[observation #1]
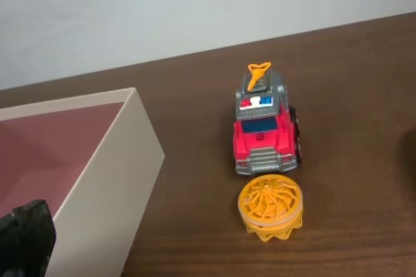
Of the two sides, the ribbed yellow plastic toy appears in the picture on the right.
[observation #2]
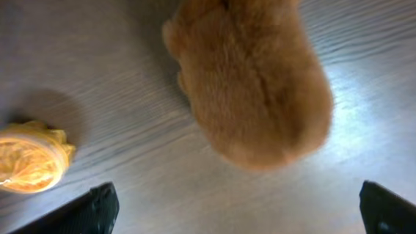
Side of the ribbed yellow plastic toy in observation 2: left.
